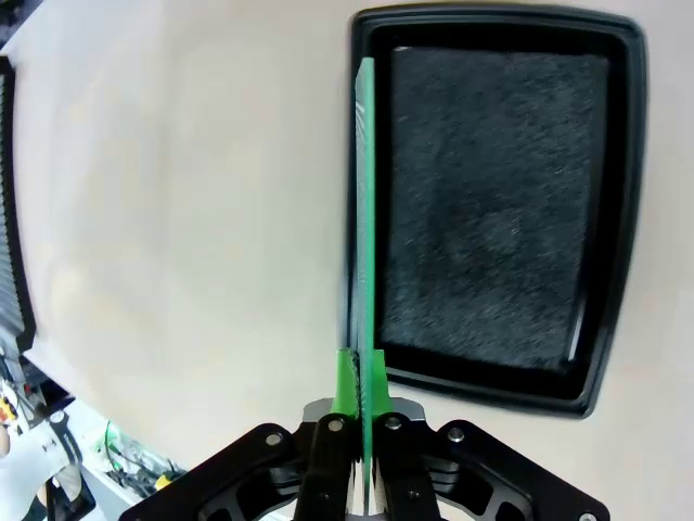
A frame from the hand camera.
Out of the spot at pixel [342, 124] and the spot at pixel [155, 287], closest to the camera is the spot at pixel [342, 124].
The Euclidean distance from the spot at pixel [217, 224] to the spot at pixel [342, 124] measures 11.7 cm.
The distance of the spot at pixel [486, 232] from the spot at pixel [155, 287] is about 27.3 cm.
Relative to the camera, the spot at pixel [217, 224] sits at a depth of 26.6 cm.
